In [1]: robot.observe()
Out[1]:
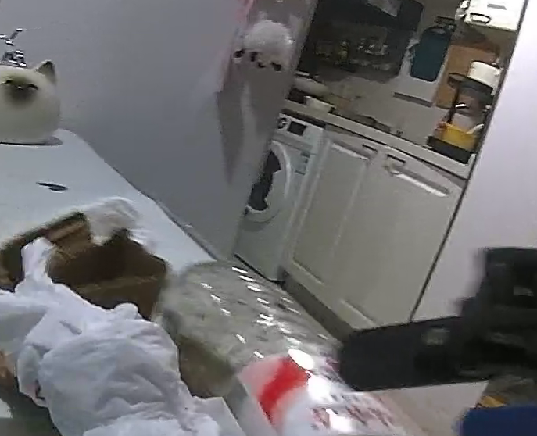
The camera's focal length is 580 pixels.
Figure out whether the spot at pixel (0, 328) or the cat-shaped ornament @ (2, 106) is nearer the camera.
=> the spot at pixel (0, 328)
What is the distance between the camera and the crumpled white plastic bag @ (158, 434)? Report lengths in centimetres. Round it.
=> about 13 cm
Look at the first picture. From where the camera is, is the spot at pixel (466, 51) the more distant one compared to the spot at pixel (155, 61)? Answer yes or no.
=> yes
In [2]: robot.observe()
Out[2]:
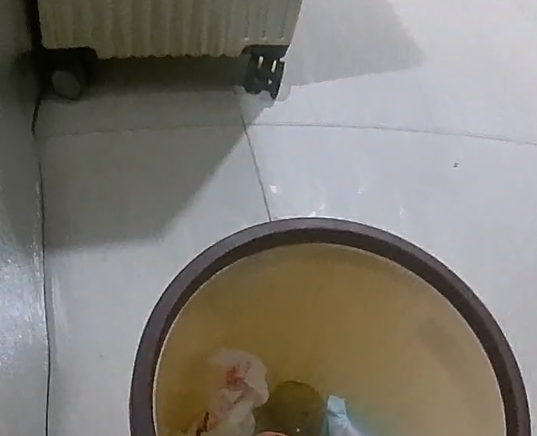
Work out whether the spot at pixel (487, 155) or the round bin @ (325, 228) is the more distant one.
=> the spot at pixel (487, 155)
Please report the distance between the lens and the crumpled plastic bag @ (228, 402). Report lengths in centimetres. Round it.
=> about 43 cm
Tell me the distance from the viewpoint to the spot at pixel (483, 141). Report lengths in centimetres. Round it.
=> about 91 cm
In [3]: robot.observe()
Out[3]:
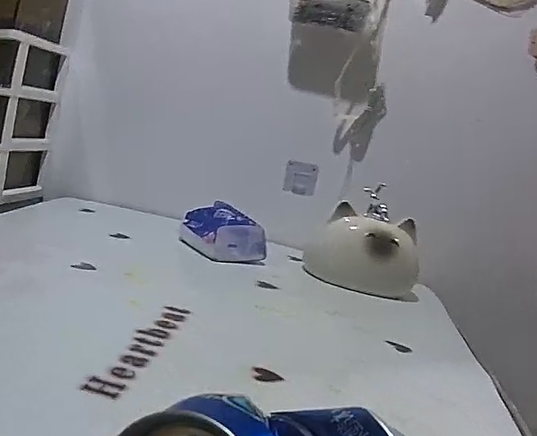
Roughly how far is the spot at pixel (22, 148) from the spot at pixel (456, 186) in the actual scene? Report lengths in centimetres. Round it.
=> about 76 cm
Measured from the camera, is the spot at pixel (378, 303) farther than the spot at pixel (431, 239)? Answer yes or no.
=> no
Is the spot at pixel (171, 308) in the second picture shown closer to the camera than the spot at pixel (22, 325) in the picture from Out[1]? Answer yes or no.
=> no
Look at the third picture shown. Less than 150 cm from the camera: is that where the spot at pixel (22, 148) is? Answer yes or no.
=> yes
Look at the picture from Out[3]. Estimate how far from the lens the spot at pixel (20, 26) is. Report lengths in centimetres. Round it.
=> about 88 cm
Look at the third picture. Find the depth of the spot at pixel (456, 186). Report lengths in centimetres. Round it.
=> about 102 cm
